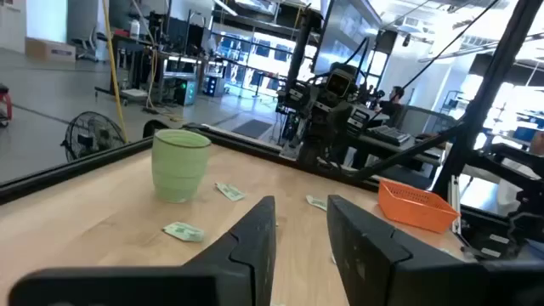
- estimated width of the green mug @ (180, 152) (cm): 8
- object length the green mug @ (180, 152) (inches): 5
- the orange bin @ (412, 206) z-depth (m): 0.58
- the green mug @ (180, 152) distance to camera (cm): 41
